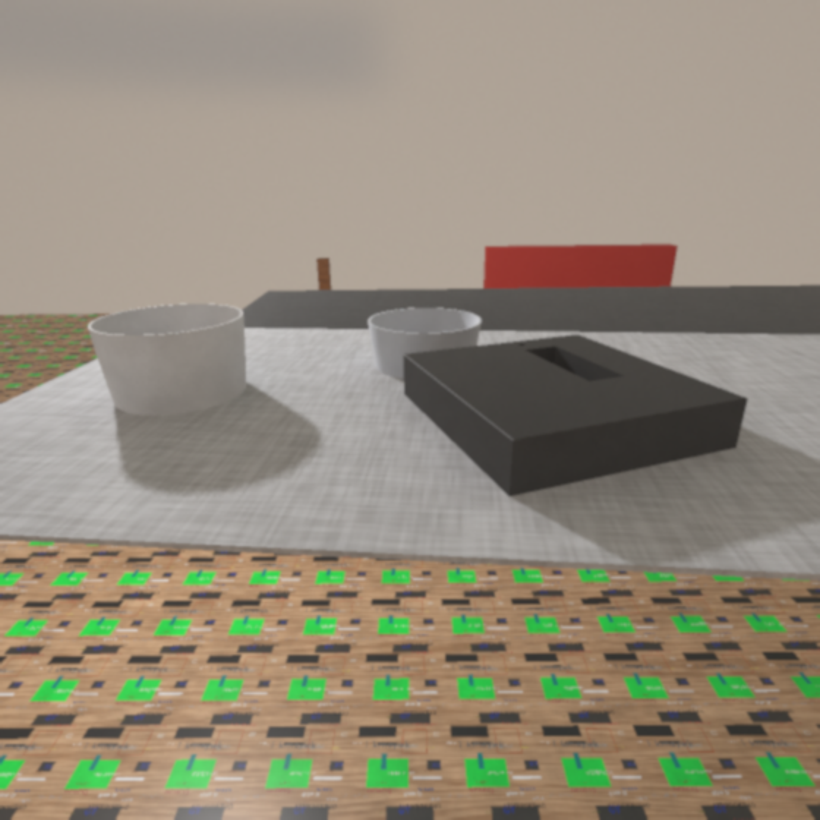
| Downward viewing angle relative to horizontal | 22 degrees |
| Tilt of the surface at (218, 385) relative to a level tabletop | 84 degrees |
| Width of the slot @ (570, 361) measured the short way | 2.4 cm |
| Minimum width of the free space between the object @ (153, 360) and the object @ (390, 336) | 8.8 cm |
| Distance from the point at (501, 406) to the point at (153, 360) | 20.4 cm |
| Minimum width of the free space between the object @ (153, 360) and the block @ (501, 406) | 10.7 cm |
